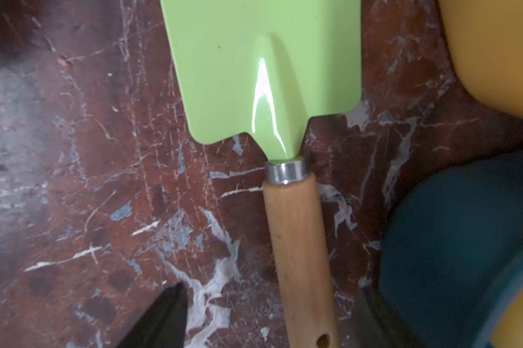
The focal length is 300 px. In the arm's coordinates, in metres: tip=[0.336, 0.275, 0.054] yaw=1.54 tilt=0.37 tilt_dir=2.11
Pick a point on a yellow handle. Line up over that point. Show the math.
Yellow handle: at (294, 213)
Where the gripper would land: (240, 222)
Offset right in the picture ≈ 0.017 m
Offset up in the picture ≈ 0.015 m
Picture right, in the arm's axes = (cos(yaw), sin(yaw)) = (cos(1.54), sin(1.54)) = (0.031, 1.000)
Picture up, in the arm's axes = (-sin(yaw), cos(yaw)) = (-1.000, 0.031)
Move = offset right * picture right + offset up * picture up = 0.017 * (0.031, 1.000) + 0.015 * (-1.000, 0.031) = (-0.014, 0.017) m
Goal = tip + move = (0.336, 0.275) + (-0.014, 0.017) = (0.322, 0.292) m
Length of the move = sqrt((-0.014)^2 + 0.017^2) = 0.022 m
Lined up before the move (within 0.02 m)? 0.022 >= 0.02, so no
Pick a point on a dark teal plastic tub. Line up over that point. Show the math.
Dark teal plastic tub: at (483, 223)
Where the gripper would land: (240, 222)
Offset right in the picture ≈ 0.084 m
Offset up in the picture ≈ 0.013 m
Picture right, in the arm's axes = (cos(yaw), sin(yaw)) = (cos(1.54), sin(1.54)) = (0.031, 1.000)
Picture up, in the arm's axes = (-sin(yaw), cos(yaw)) = (-1.000, 0.031)
Move = offset right * picture right + offset up * picture up = 0.084 * (0.031, 1.000) + 0.013 * (-1.000, 0.031) = (-0.010, 0.084) m
Goal = tip + move = (0.336, 0.275) + (-0.010, 0.084) = (0.326, 0.359) m
Length of the move = sqrt((-0.010)^2 + 0.084^2) = 0.085 m
Lined up before the move (within 0.02 m)? 0.085 >= 0.02, so no
